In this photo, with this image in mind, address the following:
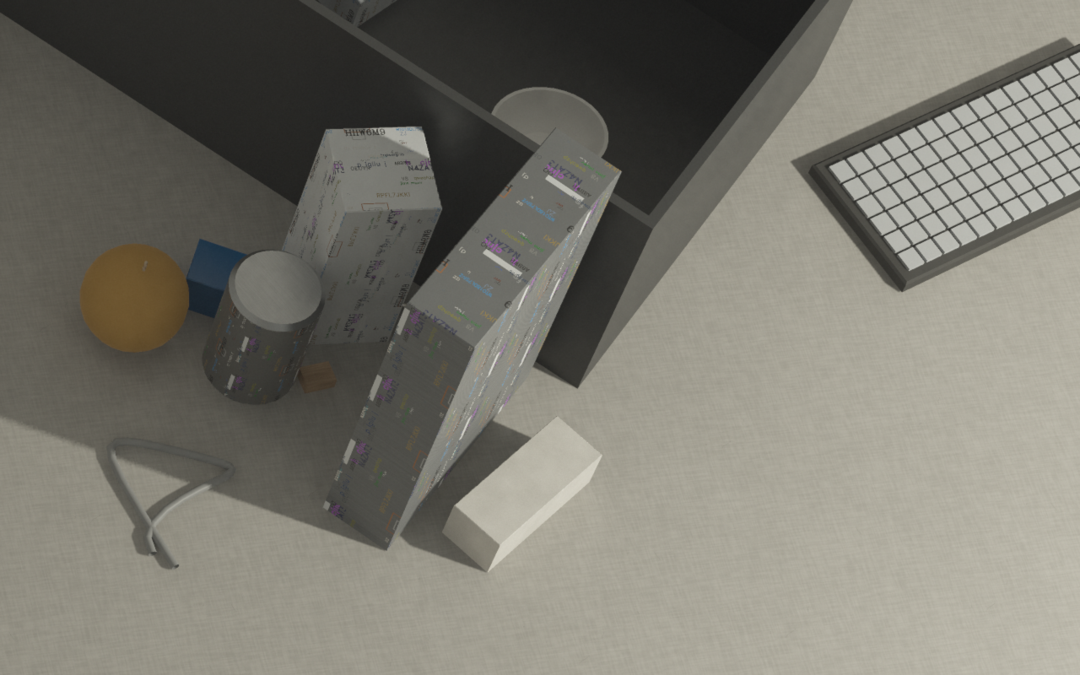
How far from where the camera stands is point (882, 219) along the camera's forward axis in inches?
156.57

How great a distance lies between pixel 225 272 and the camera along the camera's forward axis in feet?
12.329

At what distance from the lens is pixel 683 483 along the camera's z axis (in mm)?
3805

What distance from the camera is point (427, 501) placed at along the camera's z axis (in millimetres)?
3735

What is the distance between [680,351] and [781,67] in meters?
0.245

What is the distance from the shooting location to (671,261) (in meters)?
3.898

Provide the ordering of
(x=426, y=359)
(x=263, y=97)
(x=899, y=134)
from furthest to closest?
(x=899, y=134)
(x=263, y=97)
(x=426, y=359)

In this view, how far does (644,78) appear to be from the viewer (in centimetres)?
401.4

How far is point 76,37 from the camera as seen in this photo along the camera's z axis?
386.1 cm

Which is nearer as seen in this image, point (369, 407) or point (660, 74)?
point (369, 407)

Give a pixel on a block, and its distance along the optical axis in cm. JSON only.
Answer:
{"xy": [521, 494], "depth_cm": 371.2}

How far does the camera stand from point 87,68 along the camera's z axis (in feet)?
12.731

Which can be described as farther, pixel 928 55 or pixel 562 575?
pixel 928 55

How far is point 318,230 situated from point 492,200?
0.134 m

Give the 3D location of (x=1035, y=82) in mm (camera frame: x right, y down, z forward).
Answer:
(413, -213, 4100)

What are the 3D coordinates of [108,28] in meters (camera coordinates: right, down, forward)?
(-0.336, -0.241, 3.832)

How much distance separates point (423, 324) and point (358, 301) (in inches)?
10.39

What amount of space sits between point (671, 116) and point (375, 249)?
401 mm
